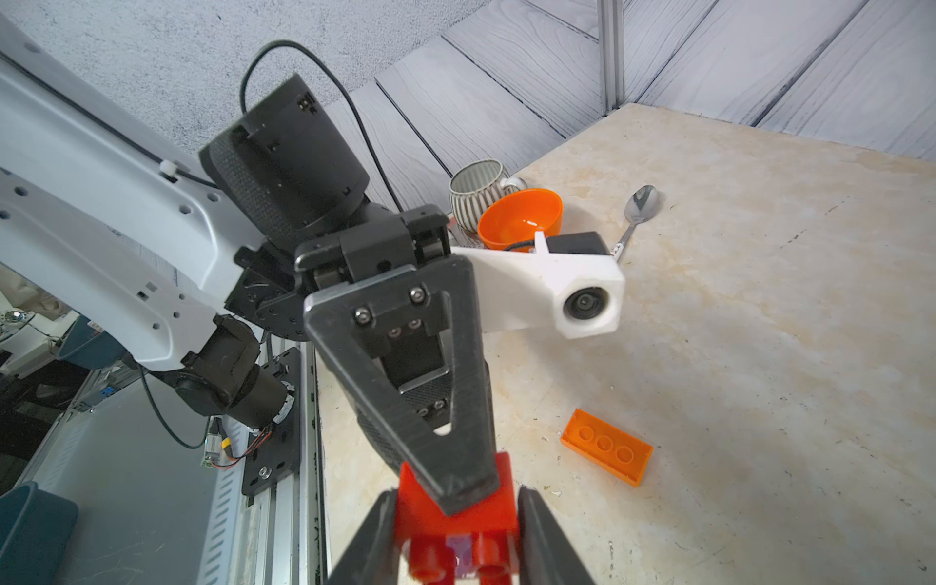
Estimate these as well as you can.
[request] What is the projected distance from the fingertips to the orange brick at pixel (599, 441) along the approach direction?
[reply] Roughly 5.2 inches ahead of the tips.
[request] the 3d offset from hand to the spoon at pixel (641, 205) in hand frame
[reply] It's 8.8 inches right, 0.5 inches up and 14.3 inches forward.
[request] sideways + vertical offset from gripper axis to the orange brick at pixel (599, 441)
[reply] Aligning the claw with the orange brick at pixel (599, 441) in gripper coordinates takes 4.3 inches right and 4.7 inches down.
